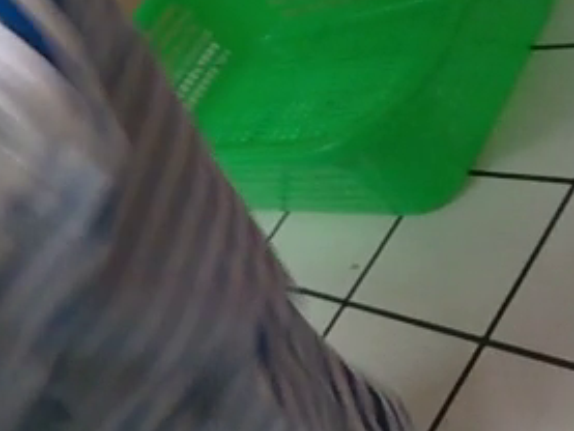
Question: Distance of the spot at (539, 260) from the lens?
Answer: 40.1cm

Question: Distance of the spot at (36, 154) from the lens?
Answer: 14.8cm

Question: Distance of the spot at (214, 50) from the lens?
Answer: 73.4cm

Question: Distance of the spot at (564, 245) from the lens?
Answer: 39.8cm

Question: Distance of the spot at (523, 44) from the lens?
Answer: 49.7cm

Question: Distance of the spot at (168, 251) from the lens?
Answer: 18.0cm

